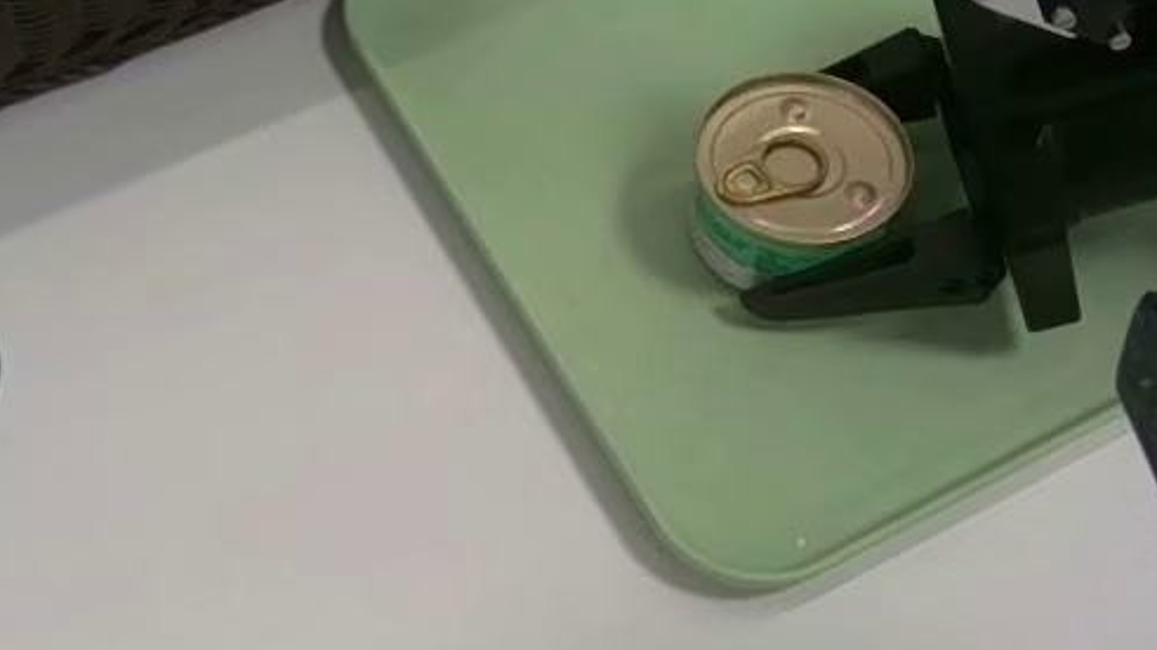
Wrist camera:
From the camera, how far is the small tin can?
Answer:
The small tin can is at a depth of 466mm.
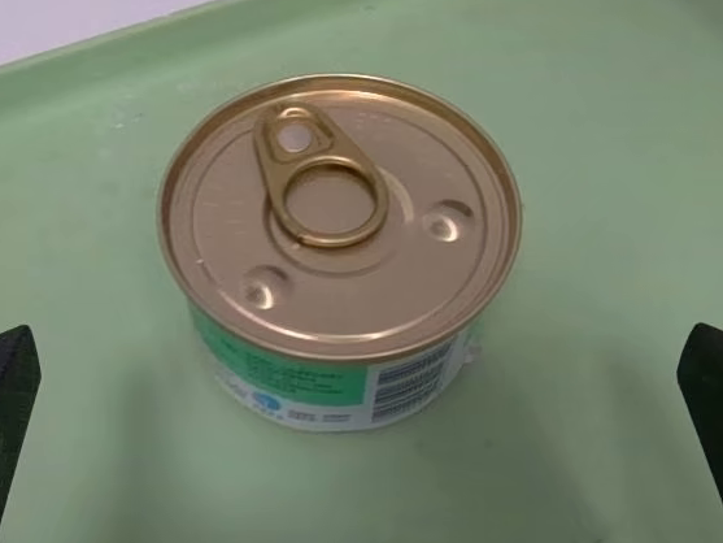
From the camera, how far is the small tin can?
Answer:
The small tin can is at a depth of 162mm.
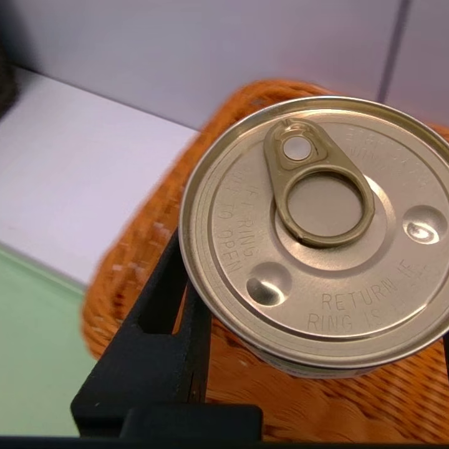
From the camera, how far is the small tin can?
Answer:
The small tin can is at a depth of 86mm.
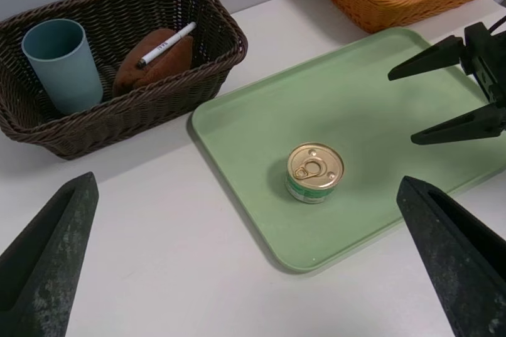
From the camera, how far is the cup?
Answer:
The cup is at a depth of 457mm.
